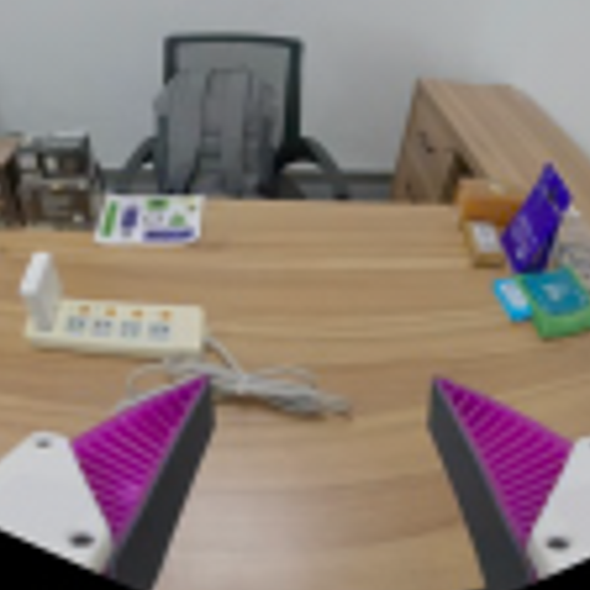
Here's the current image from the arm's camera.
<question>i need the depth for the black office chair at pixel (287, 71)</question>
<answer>Its depth is about 1225 mm.</answer>
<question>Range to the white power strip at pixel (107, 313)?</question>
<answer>It's 620 mm away.</answer>
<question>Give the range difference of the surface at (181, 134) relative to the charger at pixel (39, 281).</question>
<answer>by 589 mm</answer>
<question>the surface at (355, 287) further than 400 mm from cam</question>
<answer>yes</answer>
